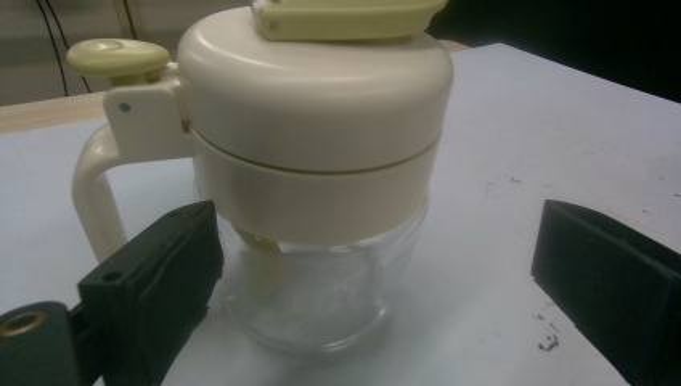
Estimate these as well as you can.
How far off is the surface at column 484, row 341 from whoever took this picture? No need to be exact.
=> About 16 cm
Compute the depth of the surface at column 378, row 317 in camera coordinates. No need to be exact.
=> About 16 cm
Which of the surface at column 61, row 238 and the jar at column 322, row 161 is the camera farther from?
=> The surface at column 61, row 238
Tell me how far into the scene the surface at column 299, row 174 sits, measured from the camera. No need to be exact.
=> About 8 cm
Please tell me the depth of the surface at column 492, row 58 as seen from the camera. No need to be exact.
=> About 47 cm
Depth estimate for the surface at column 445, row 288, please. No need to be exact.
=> About 18 cm
